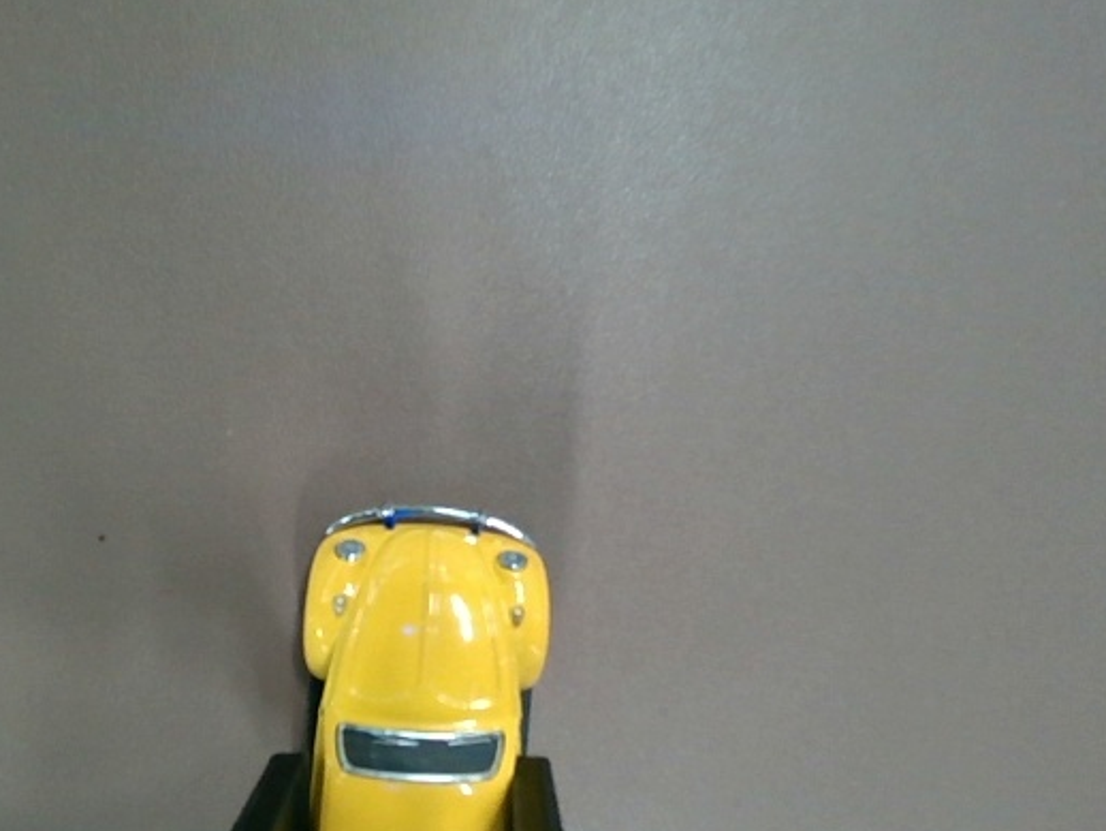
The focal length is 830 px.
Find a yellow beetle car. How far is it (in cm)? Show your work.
Position in the image: (428, 597)
Endpoints: (312, 757), (514, 764)
Span in the image = √((514 − 312)² + (764 − 757)²) = 202 px
True span ≈ 3.6 cm
Distance from the camera = focal length × true span ÷ span in the image = 830 × 3.6 ÷ 202 = 14.8 cm
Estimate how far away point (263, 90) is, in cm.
15.8
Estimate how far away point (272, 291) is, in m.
0.162
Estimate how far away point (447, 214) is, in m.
0.163
